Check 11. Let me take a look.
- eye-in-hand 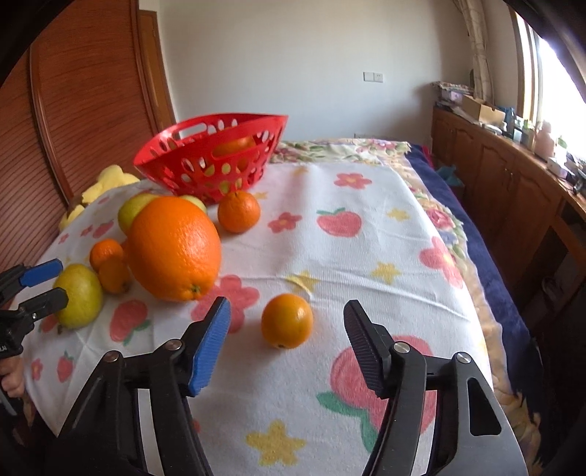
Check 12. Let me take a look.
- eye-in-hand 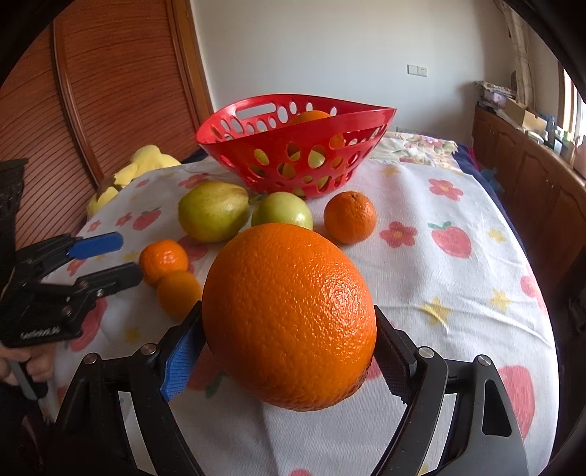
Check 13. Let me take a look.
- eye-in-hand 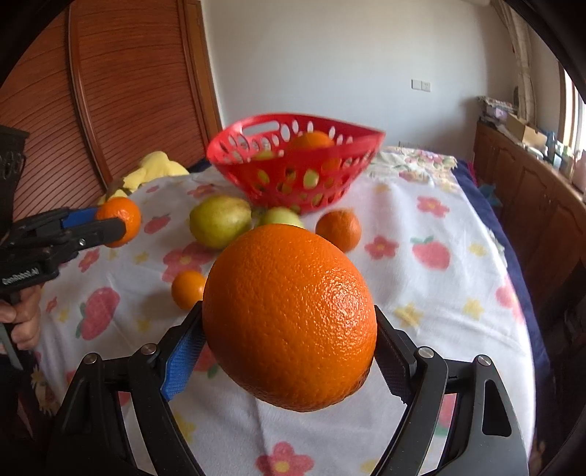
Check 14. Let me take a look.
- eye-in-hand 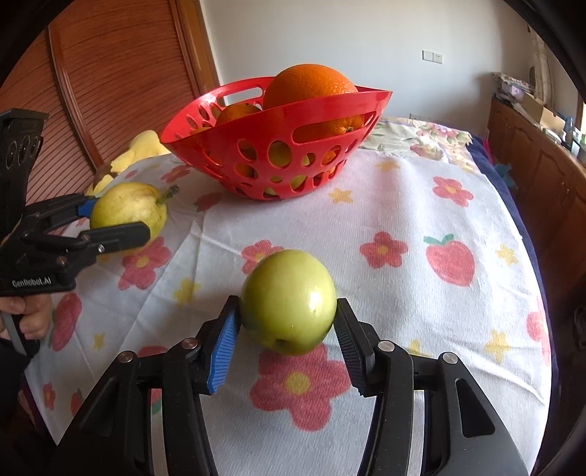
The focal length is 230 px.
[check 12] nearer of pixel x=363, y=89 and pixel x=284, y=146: Pixel x=284, y=146.
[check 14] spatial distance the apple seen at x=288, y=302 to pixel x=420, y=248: 5 inches.
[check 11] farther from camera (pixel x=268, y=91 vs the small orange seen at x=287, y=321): Pixel x=268, y=91.
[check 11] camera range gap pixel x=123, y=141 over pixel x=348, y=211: 23 inches.
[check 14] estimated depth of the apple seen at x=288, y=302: 4 inches.
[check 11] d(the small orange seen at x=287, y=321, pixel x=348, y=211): 6 inches.
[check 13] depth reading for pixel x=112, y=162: 26 inches.
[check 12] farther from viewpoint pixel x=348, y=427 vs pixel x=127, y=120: Pixel x=127, y=120.
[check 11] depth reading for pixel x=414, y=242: 8 inches.
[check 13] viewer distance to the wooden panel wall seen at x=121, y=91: 23 inches.
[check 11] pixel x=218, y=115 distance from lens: 14 inches.
